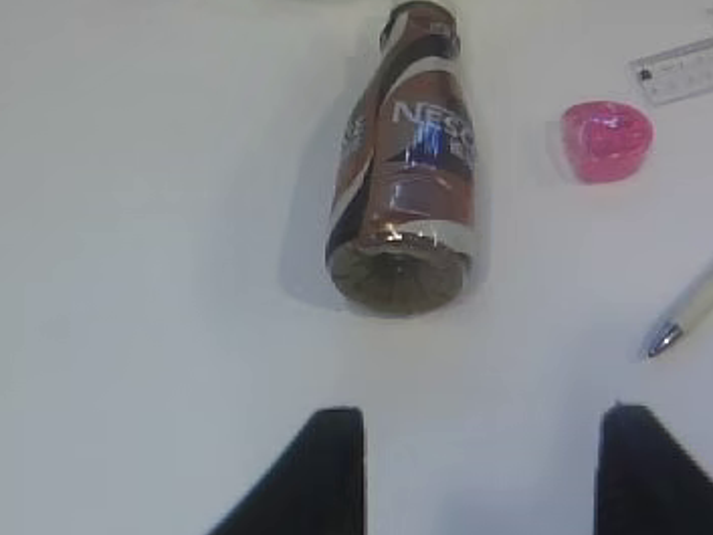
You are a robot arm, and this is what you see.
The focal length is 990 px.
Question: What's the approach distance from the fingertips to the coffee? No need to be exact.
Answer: 11 inches

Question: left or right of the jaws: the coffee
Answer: left

